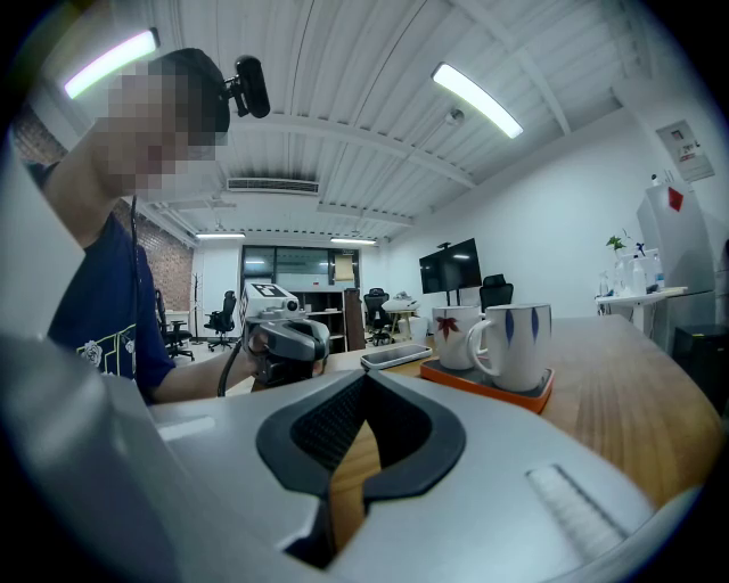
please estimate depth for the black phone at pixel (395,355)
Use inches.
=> 13.5 in
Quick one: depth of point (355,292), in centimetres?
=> 212.9 cm
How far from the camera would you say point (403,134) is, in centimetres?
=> 177.7 cm
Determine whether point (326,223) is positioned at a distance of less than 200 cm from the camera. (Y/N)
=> N
